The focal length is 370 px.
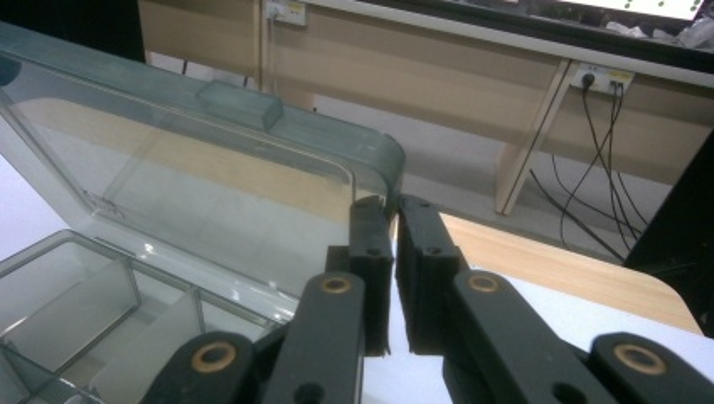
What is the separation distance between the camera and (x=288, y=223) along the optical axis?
14.6 cm

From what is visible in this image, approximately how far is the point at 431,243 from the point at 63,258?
238mm

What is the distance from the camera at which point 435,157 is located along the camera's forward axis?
2027mm

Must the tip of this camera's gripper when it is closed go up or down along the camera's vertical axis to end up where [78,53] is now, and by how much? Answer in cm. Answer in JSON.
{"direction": "up", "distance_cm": 5.9}

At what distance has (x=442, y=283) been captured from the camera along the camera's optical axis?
0.077 metres

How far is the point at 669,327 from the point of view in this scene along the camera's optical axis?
0.283 metres

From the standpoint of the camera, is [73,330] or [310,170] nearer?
[310,170]

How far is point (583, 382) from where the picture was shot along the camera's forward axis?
0.155ft

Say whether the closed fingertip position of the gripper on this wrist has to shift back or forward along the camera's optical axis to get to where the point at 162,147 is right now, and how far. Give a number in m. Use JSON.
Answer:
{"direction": "forward", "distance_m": 0.036}

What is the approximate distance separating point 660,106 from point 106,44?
1784 mm

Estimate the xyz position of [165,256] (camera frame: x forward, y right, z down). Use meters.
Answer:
(0.211, -0.110, 0.032)

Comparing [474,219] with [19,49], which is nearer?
[19,49]

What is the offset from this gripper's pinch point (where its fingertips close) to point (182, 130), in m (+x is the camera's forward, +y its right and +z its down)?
(0.013, -0.068, -0.031)

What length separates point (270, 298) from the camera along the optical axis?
0.638ft

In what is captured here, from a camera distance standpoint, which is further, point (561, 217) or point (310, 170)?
point (561, 217)

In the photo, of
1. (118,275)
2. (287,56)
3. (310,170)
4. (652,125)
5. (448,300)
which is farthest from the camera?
(287,56)

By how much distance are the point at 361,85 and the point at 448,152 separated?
2.579ft

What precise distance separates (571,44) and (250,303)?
1.166 meters

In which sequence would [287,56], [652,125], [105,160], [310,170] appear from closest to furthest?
[310,170]
[105,160]
[652,125]
[287,56]

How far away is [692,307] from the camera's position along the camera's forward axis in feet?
3.342

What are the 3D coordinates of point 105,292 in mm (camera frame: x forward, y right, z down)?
(201, -139, 50)

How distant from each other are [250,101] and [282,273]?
101mm

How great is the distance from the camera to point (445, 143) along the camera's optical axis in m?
2.206

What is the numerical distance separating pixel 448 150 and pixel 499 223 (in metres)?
0.678

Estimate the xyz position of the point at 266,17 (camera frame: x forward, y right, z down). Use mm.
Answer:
(1462, -359, -739)

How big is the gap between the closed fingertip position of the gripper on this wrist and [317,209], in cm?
2.6

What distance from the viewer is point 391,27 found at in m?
1.390
